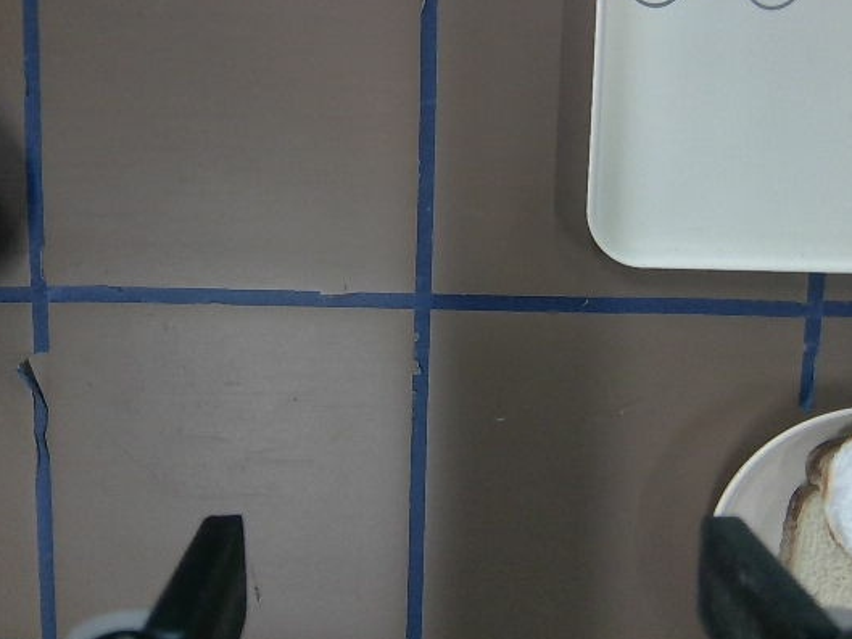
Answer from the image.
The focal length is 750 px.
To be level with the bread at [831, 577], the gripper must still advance 28.8 centimeters.
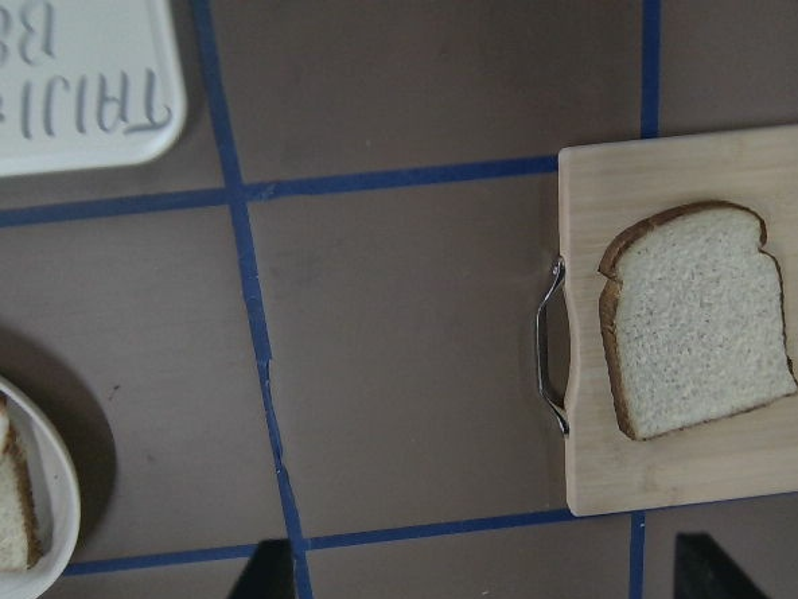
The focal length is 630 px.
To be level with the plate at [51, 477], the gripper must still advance 23.3 centimeters.
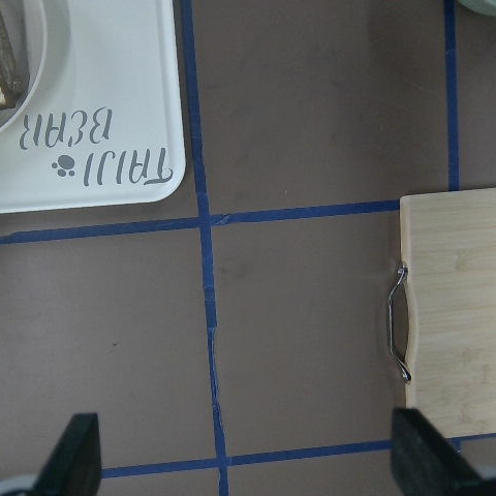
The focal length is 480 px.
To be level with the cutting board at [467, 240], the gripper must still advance 29.1 centimeters.
